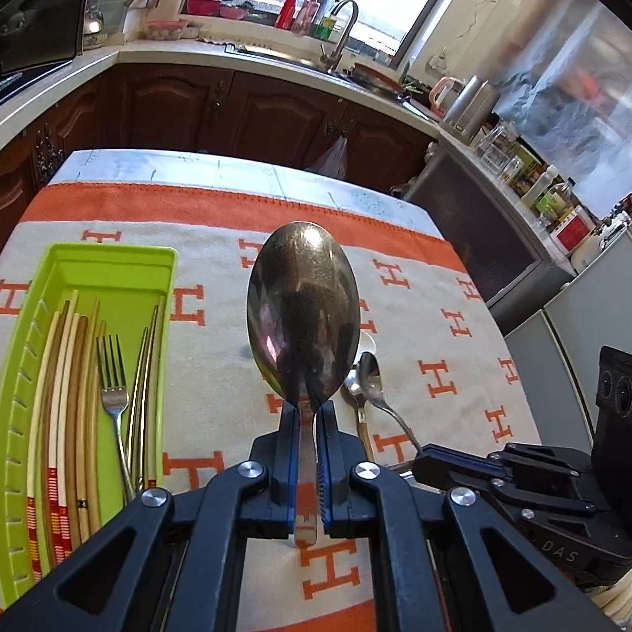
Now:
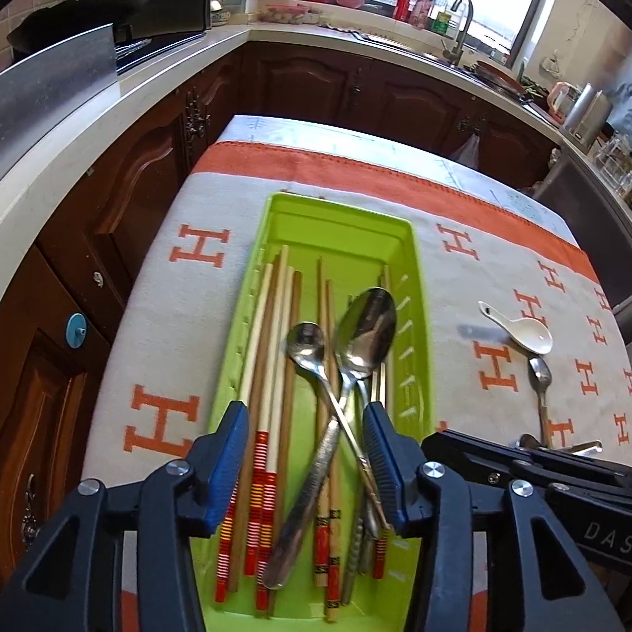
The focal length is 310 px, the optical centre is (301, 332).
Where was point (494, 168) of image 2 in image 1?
[364, 169]
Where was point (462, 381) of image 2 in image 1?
[241, 407]
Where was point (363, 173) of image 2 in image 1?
[170, 198]
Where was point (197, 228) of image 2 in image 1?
[10, 282]
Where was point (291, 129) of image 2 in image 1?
[117, 161]
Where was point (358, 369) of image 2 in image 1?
[112, 407]
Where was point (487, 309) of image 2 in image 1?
hidden
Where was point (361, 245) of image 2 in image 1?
[136, 280]
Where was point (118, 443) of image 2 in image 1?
out of view
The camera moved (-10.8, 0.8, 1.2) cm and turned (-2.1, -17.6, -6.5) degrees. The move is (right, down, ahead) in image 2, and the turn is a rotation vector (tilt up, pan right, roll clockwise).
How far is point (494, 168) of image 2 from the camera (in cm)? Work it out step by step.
In image 1: (364, 169)
Lens distortion: too large to triangulate
Estimated depth ≈ 83.3 cm
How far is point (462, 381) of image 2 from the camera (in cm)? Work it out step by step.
In image 1: (241, 407)
Lens distortion: too large to triangulate
Estimated depth ≈ 22.2 cm
